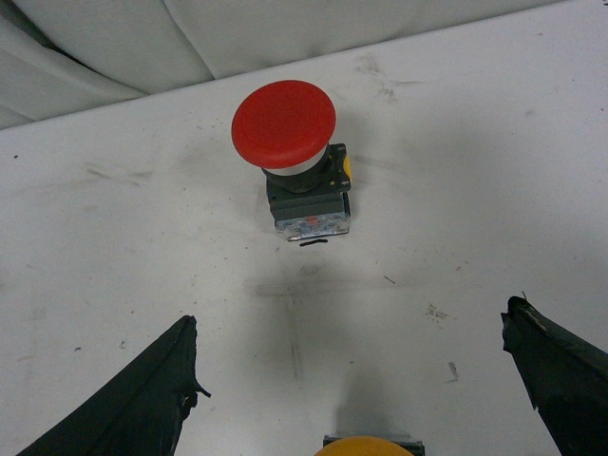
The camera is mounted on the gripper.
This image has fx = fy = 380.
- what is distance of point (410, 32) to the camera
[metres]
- That's 0.252 metres.
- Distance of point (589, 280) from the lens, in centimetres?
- The camera is 17.3 centimetres from point (589, 280).
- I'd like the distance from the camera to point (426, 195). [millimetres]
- Around 204 millimetres.
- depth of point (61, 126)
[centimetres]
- It's about 28.0 centimetres away.
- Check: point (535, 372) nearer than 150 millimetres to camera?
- Yes
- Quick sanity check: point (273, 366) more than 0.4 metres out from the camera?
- No
